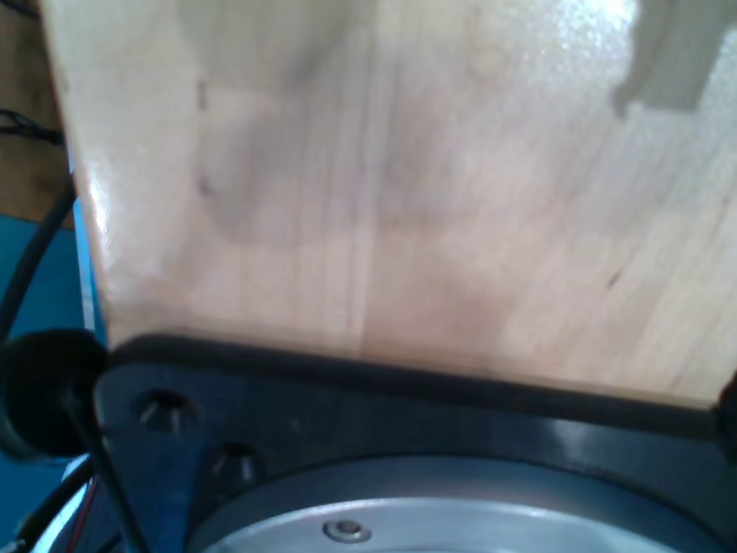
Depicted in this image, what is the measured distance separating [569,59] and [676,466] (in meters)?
0.077

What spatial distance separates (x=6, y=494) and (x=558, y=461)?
1043 millimetres

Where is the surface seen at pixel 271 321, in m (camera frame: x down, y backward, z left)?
(0.007, -0.133, 0.016)

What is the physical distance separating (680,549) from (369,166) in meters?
0.083

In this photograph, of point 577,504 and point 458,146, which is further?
point 577,504

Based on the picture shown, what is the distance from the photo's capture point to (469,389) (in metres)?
0.137

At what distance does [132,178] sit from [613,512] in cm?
9.2

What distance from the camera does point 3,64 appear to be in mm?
1120

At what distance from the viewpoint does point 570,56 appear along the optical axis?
0.322 ft

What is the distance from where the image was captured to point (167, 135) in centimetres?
11.1

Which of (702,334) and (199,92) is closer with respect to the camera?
(199,92)

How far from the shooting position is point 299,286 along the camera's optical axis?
127 mm

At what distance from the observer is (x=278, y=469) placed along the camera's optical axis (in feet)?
0.492

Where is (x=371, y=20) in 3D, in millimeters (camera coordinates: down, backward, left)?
(-30, -97, 0)

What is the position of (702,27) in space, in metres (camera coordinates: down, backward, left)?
(-0.028, -0.094, -0.038)

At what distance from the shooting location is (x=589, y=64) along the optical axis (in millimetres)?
98

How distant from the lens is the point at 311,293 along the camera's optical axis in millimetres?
128

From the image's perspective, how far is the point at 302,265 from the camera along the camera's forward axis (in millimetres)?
124

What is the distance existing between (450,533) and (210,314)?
5.5 cm

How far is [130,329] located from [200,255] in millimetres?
23

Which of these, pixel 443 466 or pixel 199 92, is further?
pixel 443 466
